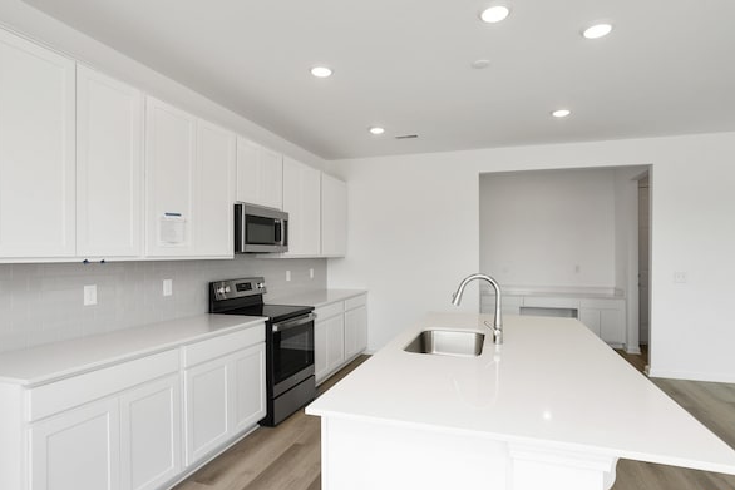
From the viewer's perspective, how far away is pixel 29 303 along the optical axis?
2017mm

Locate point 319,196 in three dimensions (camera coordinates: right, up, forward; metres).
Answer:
(-0.54, 0.55, 4.51)

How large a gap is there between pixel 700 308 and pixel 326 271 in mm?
4234

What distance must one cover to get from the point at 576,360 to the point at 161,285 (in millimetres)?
2576

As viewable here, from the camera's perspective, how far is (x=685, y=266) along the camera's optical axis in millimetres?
4174

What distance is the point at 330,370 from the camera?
4.16m

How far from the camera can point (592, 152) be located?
4390 millimetres

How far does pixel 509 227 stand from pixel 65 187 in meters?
5.51

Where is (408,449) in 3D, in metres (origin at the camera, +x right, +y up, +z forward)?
(0.14, -0.70, 1.37)

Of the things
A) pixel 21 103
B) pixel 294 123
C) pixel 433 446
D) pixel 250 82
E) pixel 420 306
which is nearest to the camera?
pixel 433 446

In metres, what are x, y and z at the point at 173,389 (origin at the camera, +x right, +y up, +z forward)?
(-1.06, -0.79, 2.21)

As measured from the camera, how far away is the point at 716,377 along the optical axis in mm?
4064

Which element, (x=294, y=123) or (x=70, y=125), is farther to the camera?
(x=294, y=123)

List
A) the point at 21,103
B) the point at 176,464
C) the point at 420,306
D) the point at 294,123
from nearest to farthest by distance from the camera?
the point at 21,103 < the point at 176,464 < the point at 294,123 < the point at 420,306

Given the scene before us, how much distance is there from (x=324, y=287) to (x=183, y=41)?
11.4 ft

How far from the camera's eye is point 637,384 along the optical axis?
150 cm

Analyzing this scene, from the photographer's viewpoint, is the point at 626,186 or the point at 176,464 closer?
the point at 176,464

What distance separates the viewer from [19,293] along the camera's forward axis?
1.98 metres

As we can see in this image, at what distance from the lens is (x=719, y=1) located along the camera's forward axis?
1930 mm

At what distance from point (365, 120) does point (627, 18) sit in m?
2.19

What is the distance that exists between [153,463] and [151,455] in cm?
5

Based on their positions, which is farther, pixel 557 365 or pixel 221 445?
pixel 221 445

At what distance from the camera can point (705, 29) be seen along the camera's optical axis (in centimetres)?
216
